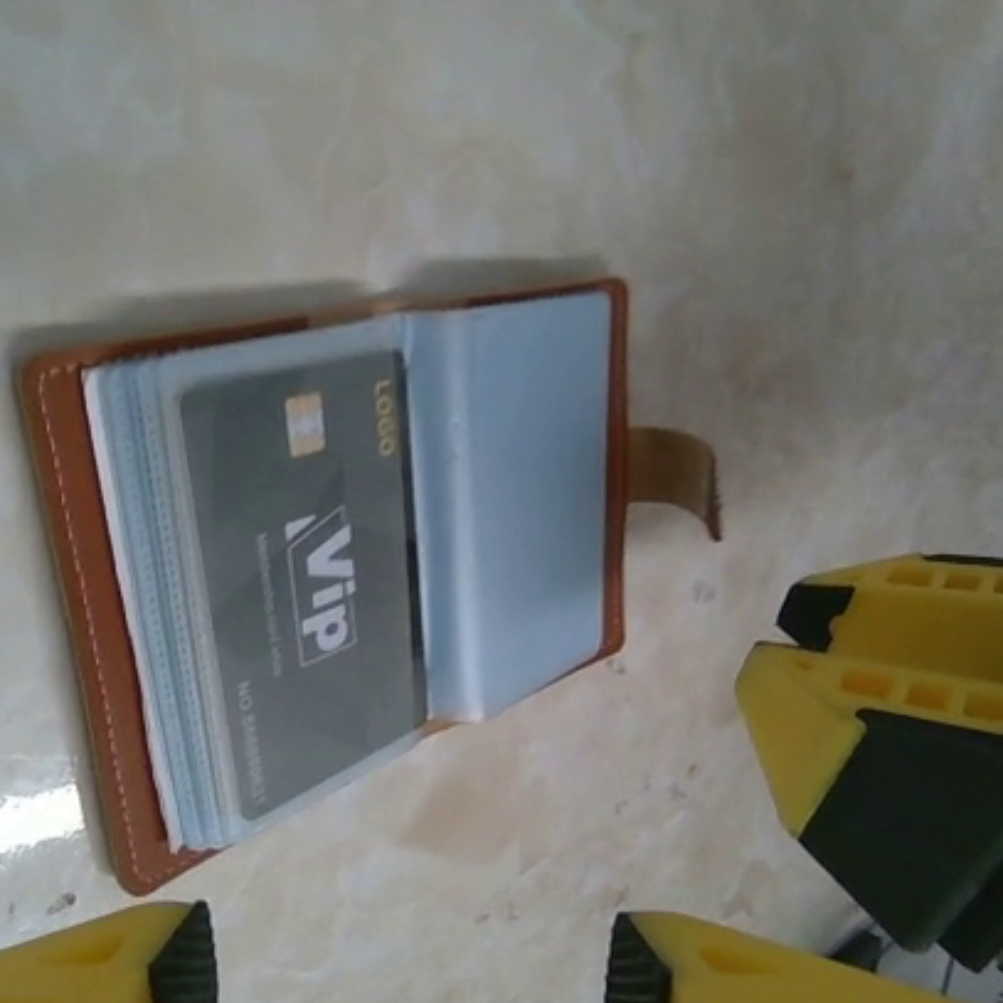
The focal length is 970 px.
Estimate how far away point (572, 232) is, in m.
0.242
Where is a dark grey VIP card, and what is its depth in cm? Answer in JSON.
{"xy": [299, 466], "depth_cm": 18.4}
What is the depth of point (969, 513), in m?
0.520
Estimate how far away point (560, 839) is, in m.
0.302
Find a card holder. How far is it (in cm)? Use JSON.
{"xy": [523, 442], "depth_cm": 22.7}
